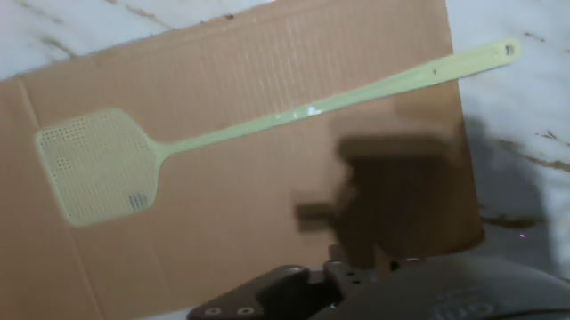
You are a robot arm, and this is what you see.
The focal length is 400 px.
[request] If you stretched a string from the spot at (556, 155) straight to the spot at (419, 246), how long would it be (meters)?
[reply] 0.166 meters.
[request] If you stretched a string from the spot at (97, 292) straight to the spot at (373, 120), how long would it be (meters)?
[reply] 0.366 meters.
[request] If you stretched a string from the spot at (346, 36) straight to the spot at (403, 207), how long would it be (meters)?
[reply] 0.187 meters.
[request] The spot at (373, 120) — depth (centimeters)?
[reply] 41.0 centimeters.
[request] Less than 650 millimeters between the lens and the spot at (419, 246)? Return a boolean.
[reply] True
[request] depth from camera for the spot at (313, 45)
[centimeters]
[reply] 39.8 centimeters.
